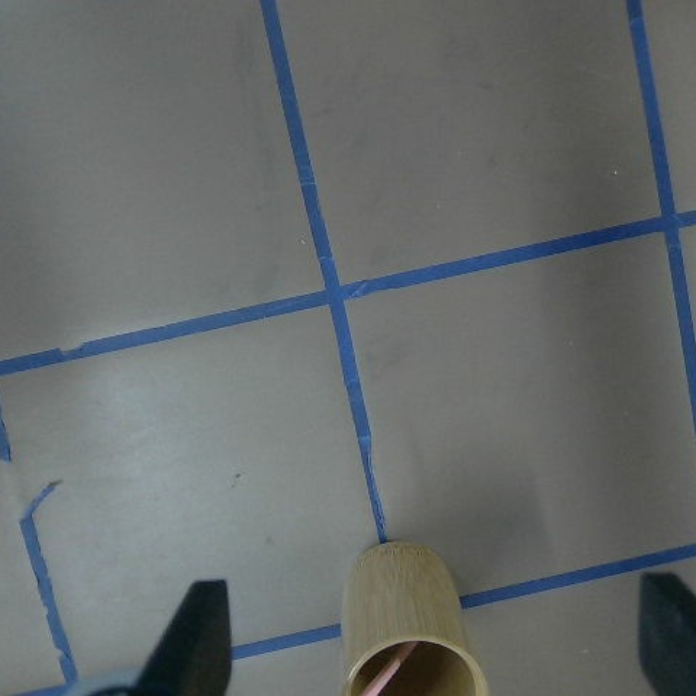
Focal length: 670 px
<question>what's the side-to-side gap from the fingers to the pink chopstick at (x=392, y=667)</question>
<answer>Just about 0.006 m left.</answer>
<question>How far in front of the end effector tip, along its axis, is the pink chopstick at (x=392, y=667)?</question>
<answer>0.239 m or so.</answer>
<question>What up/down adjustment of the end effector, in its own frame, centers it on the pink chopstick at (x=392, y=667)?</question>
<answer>Should be 0.161 m down.</answer>
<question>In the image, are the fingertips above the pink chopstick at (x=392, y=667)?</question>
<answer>Yes.</answer>
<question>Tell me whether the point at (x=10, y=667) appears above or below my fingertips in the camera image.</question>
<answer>The point at (x=10, y=667) appears below the fingertips in the camera image.</answer>
